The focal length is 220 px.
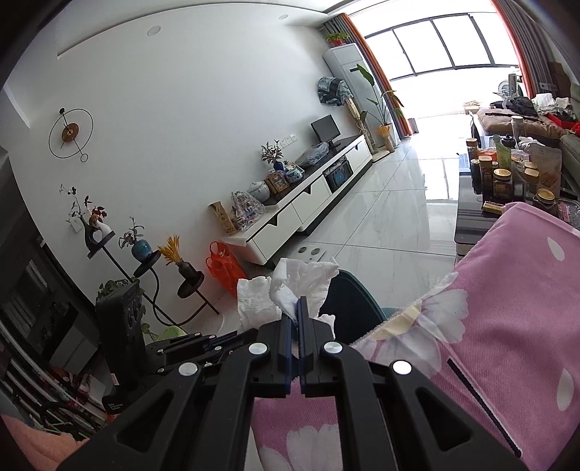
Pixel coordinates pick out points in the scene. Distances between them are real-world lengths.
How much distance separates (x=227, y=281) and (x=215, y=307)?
11.96 inches

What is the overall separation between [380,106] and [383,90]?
1.137 feet

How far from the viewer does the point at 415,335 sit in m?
0.162

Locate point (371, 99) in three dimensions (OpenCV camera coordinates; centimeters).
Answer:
(107.4, -207.0, 238.1)

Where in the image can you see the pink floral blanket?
(508, 308)

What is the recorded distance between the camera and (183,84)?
52.59 inches

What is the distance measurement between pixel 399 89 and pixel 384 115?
5.376 ft

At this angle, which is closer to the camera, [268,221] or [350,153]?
[268,221]

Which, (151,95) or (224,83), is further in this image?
(224,83)

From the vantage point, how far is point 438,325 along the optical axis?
0.503 feet

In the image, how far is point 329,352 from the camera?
7.6 cm

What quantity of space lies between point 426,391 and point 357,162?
100.89 inches

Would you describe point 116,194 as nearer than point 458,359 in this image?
No

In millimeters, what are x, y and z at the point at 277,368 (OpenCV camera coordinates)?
(-6, 43, 74)

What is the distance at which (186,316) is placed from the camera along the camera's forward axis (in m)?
1.571

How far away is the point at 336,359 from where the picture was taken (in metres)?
0.073

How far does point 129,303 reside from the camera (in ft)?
0.501

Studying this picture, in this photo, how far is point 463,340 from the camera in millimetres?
135
